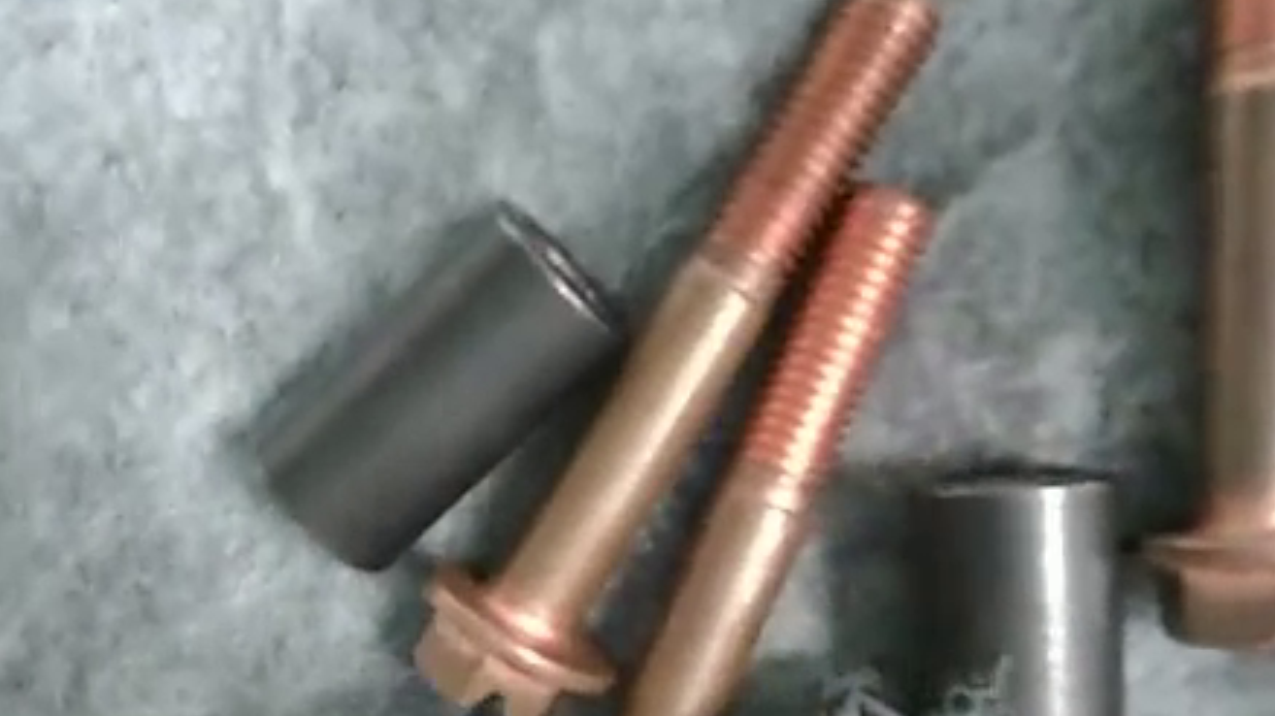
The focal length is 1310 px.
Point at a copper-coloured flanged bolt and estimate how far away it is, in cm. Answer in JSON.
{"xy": [507, 641], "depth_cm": 11.8}
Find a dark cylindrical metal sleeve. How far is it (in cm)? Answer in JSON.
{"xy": [470, 359], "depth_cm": 11.7}
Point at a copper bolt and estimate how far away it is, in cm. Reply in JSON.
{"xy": [1258, 577], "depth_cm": 10.3}
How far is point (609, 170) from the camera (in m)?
0.12
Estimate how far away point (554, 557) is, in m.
0.12
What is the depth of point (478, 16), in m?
0.13
